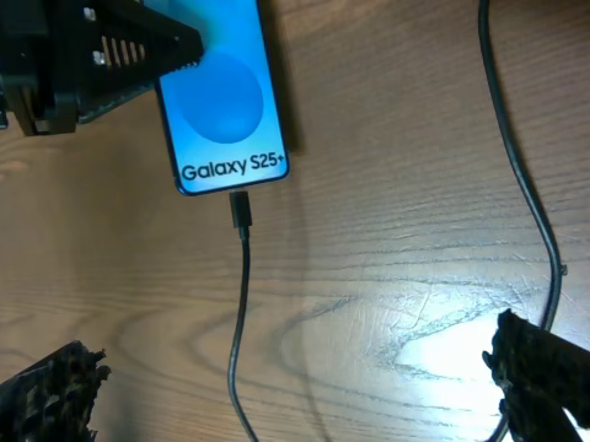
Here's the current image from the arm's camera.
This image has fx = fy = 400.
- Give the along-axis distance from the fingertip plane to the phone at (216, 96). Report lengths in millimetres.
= 173
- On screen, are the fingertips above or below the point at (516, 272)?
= below
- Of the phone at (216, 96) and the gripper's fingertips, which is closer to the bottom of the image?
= the gripper's fingertips
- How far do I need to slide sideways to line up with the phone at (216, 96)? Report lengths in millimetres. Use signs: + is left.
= 37
